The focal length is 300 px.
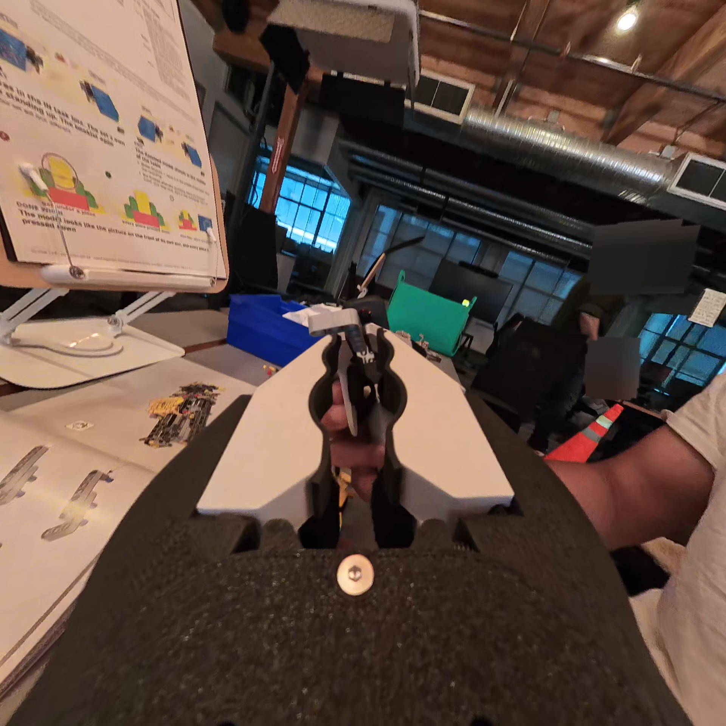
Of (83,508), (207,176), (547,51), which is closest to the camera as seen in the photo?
(83,508)

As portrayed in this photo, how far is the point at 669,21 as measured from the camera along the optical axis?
2.306m

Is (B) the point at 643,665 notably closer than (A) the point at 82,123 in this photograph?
Yes

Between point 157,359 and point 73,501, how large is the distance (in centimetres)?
31.3

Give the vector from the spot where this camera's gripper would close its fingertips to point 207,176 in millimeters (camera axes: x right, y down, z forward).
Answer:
(-250, -286, 337)

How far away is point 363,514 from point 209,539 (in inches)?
11.62

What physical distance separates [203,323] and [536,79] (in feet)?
14.744

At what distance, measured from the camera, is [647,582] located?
1.320ft

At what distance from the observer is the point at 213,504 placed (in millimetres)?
64

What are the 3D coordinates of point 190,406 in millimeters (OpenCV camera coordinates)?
(-220, 55, 387)

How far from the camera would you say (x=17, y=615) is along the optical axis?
154 mm

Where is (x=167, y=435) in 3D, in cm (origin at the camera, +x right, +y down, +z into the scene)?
(-20.7, 7.7, 32.2)

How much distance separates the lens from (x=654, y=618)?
12.82 inches

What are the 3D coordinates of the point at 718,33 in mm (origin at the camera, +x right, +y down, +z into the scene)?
(2367, -2198, 2030)

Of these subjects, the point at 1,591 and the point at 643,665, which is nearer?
the point at 643,665

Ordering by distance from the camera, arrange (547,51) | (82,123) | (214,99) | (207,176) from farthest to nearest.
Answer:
(214,99) > (547,51) > (207,176) > (82,123)

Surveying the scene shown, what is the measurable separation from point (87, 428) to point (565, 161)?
13.549 ft

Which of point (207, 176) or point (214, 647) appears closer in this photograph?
point (214, 647)

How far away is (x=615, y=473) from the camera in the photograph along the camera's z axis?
0.359 m

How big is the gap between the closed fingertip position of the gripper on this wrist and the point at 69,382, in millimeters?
389

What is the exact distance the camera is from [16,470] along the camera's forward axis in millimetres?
201

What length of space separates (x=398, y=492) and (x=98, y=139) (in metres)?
0.475

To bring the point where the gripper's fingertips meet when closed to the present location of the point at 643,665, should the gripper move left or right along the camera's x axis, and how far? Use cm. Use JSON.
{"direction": "right", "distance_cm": 4.0}

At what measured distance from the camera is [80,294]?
2260 millimetres

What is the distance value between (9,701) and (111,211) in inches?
15.77

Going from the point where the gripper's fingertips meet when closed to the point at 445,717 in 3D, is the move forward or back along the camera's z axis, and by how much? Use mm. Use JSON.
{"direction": "back", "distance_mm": 116}

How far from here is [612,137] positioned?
3152 mm
